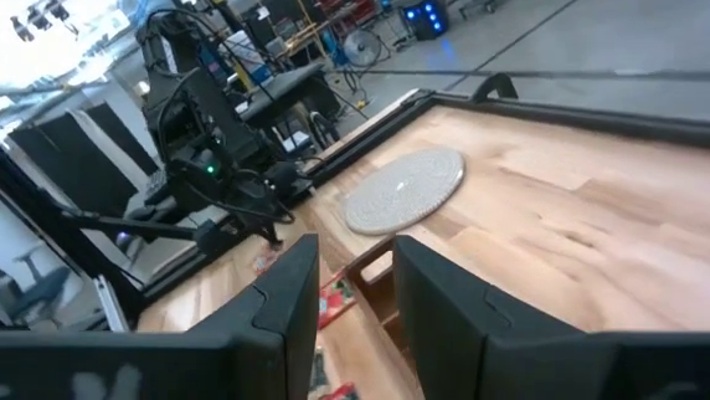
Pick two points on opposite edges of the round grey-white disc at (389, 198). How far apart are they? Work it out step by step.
True span ≈ 19.1 cm
Opposite edges: (346, 220), (463, 162)
Span in the image = √((463 - 346)² + (220 - 162)²) = 131 px
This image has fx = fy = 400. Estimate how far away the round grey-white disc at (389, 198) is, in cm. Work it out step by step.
Distance from the camera = focal length × true span / span in the image = 400 × 19.1 / 131 = 58.3 cm
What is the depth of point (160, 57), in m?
0.60
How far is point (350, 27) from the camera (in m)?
4.91
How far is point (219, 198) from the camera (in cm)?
53.7
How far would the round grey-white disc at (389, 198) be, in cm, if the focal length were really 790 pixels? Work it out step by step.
Distance from the camera = focal length × true span / span in the image = 790 × 19.1 / 131 = 115.2 cm
